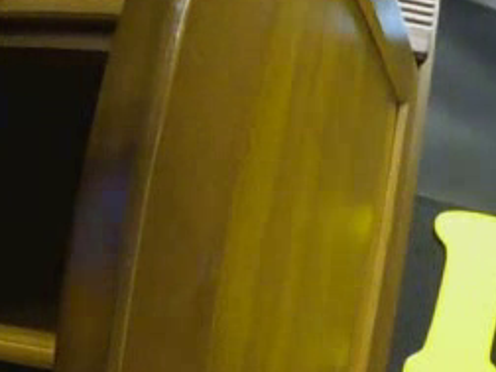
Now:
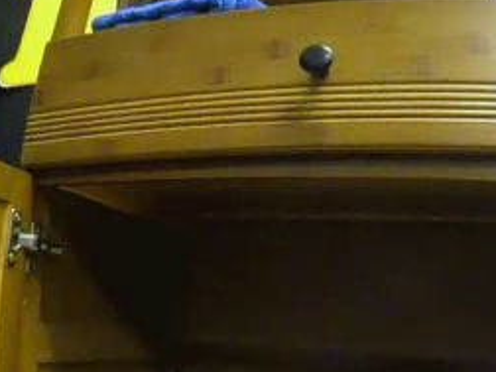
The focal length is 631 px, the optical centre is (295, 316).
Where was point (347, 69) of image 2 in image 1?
out of view
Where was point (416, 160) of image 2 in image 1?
[91, 33]
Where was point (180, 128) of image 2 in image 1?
out of view
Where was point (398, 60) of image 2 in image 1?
out of view
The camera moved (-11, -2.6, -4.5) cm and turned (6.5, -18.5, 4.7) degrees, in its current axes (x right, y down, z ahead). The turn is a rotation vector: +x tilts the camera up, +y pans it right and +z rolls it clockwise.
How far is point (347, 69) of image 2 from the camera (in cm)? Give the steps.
Same point in image 1: out of view, so can't triangulate
Estimated depth ≈ 45.0 cm
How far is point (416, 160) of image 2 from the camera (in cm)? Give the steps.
Same point in image 1: (91, 33)
Lens distortion: too large to triangulate
Estimated depth ≈ 43.7 cm
